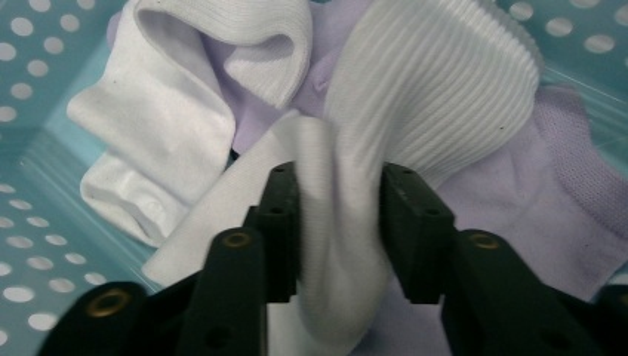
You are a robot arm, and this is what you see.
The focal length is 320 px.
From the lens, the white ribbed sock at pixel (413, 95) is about 104 millimeters away.
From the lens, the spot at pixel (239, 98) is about 153 millimeters away.
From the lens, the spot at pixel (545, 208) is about 127 millimeters away.
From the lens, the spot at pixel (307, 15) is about 120 millimeters away.
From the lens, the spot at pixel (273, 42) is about 127 millimeters away.
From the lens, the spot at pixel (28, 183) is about 178 millimeters away.
